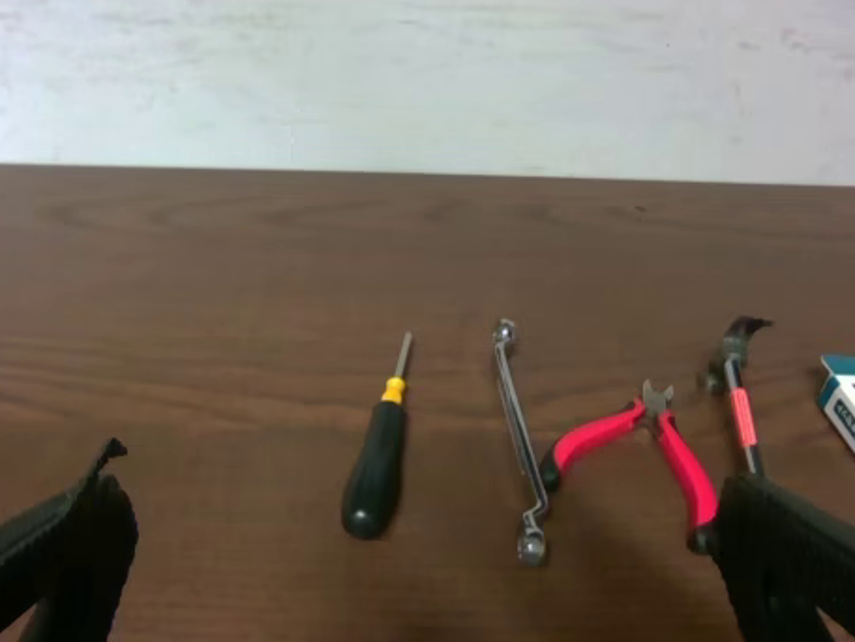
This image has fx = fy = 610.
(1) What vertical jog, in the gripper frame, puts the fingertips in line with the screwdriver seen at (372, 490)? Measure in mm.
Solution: down by 122 mm
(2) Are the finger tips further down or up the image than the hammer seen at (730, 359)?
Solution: down
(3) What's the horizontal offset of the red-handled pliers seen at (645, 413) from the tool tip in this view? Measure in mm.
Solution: right by 122 mm
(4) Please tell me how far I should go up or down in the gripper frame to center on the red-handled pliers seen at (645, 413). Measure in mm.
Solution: down by 121 mm
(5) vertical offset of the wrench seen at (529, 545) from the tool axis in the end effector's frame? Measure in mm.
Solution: down by 134 mm
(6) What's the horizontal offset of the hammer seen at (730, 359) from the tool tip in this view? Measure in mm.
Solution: right by 169 mm
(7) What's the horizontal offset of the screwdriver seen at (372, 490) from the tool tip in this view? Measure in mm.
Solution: left by 22 mm
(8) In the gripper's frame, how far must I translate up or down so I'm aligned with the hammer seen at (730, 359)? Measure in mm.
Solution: down by 95 mm
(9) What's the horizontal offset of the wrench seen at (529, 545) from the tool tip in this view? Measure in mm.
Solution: right by 47 mm
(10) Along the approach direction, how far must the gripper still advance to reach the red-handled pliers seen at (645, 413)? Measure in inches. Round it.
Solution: 8 in
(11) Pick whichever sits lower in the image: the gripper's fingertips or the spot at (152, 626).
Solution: the spot at (152, 626)
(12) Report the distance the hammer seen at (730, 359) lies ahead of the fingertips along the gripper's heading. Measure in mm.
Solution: 217 mm
